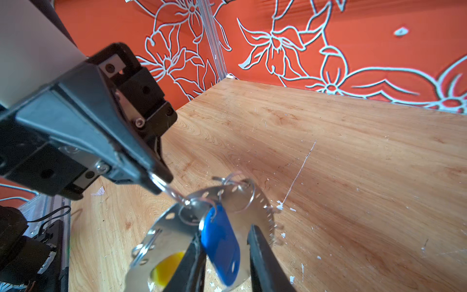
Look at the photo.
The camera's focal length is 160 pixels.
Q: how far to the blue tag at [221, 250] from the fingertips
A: 13 mm
